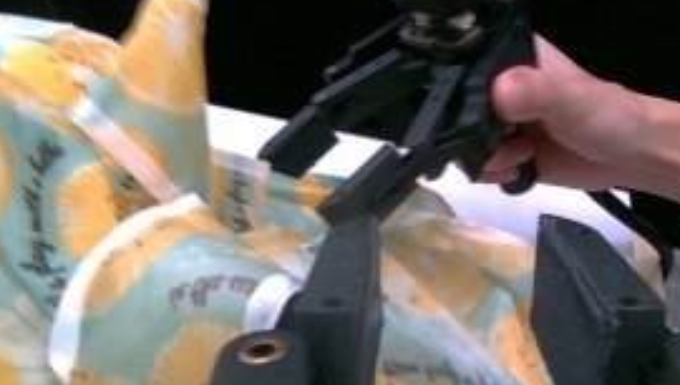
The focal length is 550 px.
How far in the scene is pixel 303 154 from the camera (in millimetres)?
280

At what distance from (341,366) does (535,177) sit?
0.806 feet

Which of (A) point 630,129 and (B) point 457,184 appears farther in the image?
(B) point 457,184

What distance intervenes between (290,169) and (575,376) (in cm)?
21.2

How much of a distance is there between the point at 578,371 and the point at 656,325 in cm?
1.5

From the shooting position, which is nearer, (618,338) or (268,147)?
(618,338)

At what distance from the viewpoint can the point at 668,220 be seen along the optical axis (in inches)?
49.80

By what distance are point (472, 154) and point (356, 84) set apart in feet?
0.237

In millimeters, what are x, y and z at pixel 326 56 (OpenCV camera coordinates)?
(-27, -310, 1290)

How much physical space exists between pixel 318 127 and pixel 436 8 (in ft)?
0.274

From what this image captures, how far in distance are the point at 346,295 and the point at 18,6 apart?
1494 mm

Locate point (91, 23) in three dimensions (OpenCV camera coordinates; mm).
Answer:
(-598, -409, 1439)

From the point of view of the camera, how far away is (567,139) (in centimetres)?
25.1

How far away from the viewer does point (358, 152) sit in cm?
47.2

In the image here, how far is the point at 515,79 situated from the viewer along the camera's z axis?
0.717ft

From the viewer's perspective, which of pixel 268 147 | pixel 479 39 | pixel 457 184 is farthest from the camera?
pixel 457 184

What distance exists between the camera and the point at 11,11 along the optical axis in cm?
132.1

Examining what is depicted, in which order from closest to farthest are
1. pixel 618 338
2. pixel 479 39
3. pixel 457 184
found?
pixel 618 338
pixel 479 39
pixel 457 184

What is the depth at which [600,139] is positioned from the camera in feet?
0.820

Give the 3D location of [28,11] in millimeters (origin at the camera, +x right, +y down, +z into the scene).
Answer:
(-691, -404, 1342)

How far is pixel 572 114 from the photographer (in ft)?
0.782

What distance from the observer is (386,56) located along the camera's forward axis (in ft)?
0.876
